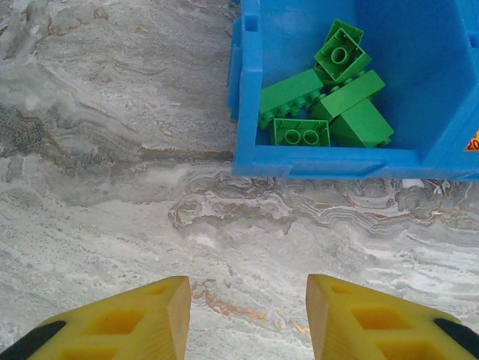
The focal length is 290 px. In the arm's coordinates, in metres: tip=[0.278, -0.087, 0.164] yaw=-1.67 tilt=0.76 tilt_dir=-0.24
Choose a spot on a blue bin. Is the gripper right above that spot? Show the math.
Blue bin: pixel (421, 43)
Going straight down, the gripper lands at: (223, 280)
Error right in the picture ≈ 0.142 m
Error up in the picture ≈ 0.172 m
Picture right, in the arm's axes = (cos(yaw), sin(yaw)) = (cos(-1.67), sin(-1.67)) = (-0.099, -0.995)
Picture up, in the arm's axes = (-sin(yaw), cos(yaw)) = (0.995, -0.099)
Move = error right * picture right + error up * picture up = 0.142 * (-0.099, -0.995) + 0.172 * (0.995, -0.099) = (0.157, -0.158) m
Target = tip + move = (0.278, -0.087) + (0.157, -0.158) = (0.435, -0.245) m
Distance to move = sqrt(0.157^2 + (-0.158)^2) = 0.223 m
Lined up (within 0.02 m)? 0.223 >= 0.02, so no
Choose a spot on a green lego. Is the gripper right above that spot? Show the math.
Green lego: pixel (285, 97)
Going straight down, the gripper lands at: (223, 280)
Error right in the picture ≈ 0.047 m
Error up in the picture ≈ 0.146 m
Picture right, in the arm's axes = (cos(yaw), sin(yaw)) = (cos(-1.67), sin(-1.67)) = (-0.099, -0.995)
Picture up, in the arm's axes = (-sin(yaw), cos(yaw)) = (0.995, -0.099)
Move = error right * picture right + error up * picture up = 0.047 * (-0.099, -0.995) + 0.146 * (0.995, -0.099) = (0.141, -0.061) m
Target = tip + move = (0.278, -0.087) + (0.141, -0.061) = (0.419, -0.148) m
Distance to move = sqrt(0.141^2 + (-0.061)^2) = 0.154 m
Lined up (within 0.02 m)? 0.154 >= 0.02, so no
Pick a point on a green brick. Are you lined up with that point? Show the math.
Green brick: pixel (288, 131)
Going straight down, the gripper lands at: (223, 280)
Error right in the picture ≈ 0.051 m
Error up in the picture ≈ 0.121 m
Picture right, in the arm's axes = (cos(yaw), sin(yaw)) = (cos(-1.67), sin(-1.67)) = (-0.099, -0.995)
Picture up, in the arm's axes = (-sin(yaw), cos(yaw)) = (0.995, -0.099)
Move = error right * picture right + error up * picture up = 0.051 * (-0.099, -0.995) + 0.121 * (0.995, -0.099) = (0.115, -0.063) m
Target = tip + move = (0.278, -0.087) + (0.115, -0.063) = (0.393, -0.150) m
Distance to move = sqrt(0.115^2 + (-0.063)^2) = 0.131 m
Lined up (within 0.02 m)? 0.131 >= 0.02, so no
